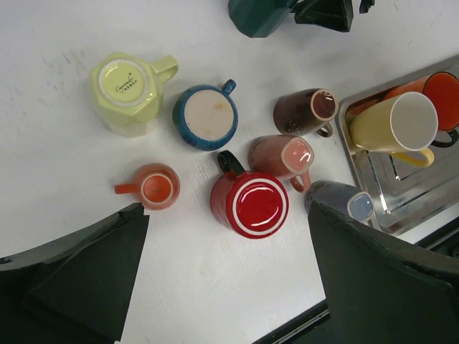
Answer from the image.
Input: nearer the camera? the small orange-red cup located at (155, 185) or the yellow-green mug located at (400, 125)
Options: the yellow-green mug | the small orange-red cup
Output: the small orange-red cup
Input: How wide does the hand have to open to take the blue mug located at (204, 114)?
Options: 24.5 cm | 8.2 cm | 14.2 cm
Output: 8.2 cm
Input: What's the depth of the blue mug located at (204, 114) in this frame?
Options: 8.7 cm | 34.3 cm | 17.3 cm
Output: 34.3 cm
